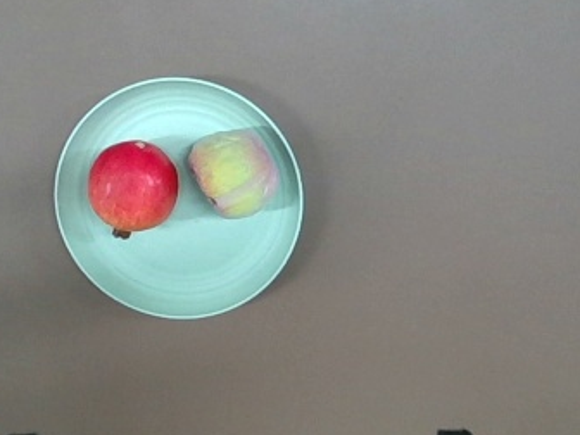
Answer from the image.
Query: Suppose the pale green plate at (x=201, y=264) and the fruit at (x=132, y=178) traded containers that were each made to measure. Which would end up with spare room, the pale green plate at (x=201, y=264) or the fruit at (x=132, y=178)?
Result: the fruit
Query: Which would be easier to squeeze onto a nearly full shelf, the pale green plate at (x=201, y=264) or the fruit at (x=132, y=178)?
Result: the fruit
